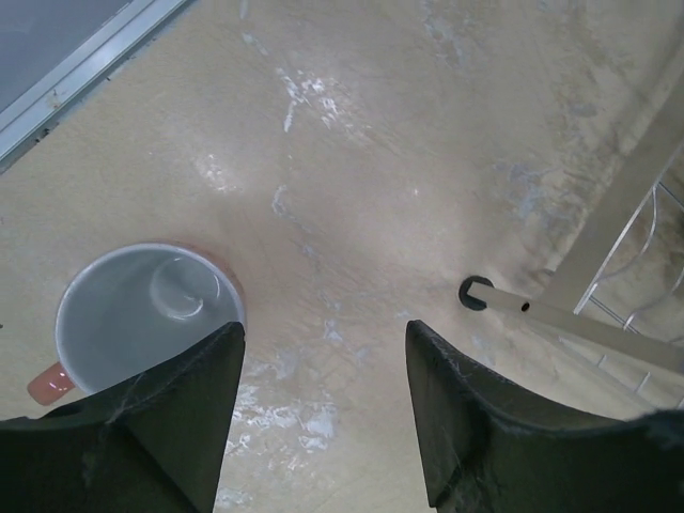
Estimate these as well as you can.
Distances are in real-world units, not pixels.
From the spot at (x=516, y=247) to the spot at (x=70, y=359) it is 0.261 metres.
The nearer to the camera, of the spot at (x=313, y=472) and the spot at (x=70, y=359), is the spot at (x=70, y=359).
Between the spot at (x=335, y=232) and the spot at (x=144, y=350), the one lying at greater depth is the spot at (x=335, y=232).
